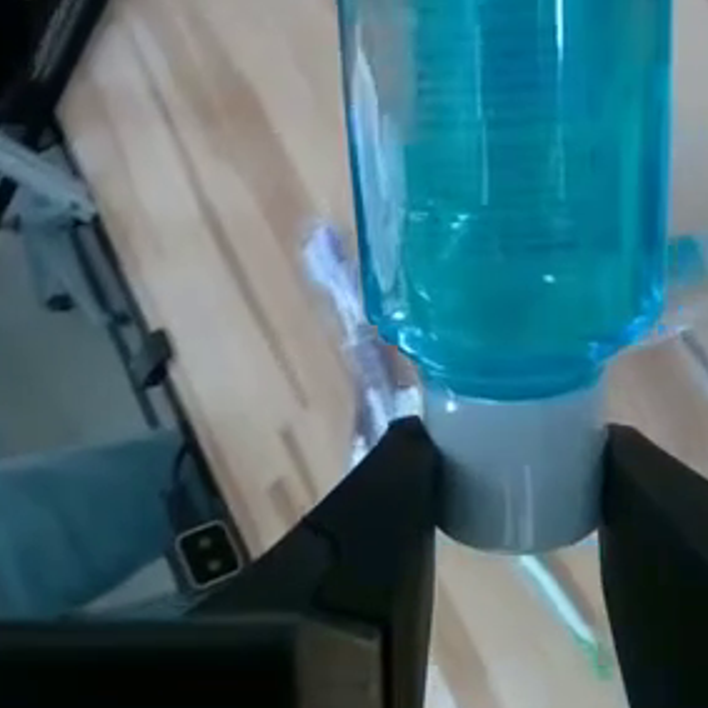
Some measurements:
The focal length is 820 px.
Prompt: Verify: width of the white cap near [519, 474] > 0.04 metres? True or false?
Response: False.

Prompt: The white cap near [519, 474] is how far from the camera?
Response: 3.6 inches.

